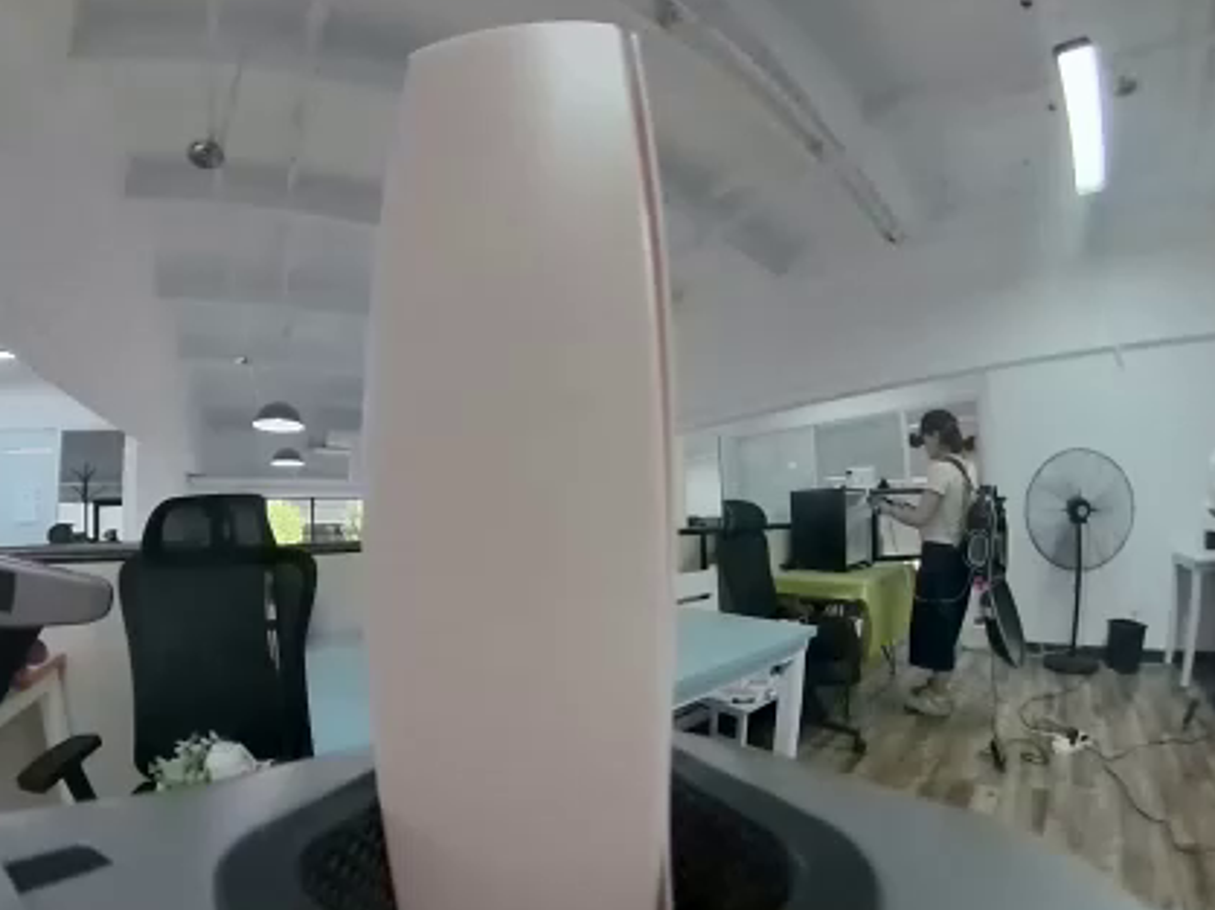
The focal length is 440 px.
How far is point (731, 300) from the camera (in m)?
4.07
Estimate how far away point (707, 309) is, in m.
4.29
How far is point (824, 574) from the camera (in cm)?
217.7
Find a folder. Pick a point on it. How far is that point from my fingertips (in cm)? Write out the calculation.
Where the fingertips would meet: at (531, 725), depth ≈ 10.7 cm
Folder: at (513, 545), depth ≈ 6.8 cm
Forward = object depth - fingertip depth = 6.8 - 10.7 = -3.9 cm
Right of the fingertips ≈ 0.0 cm
Down from the fingertips ≈ -4.9 cm
Total distance = sqrt(forward^2 + right^2 + down^2) = sqrt((-3.9)^2 + 0.0^2 + (-4.9)^2) = 6.3 cm
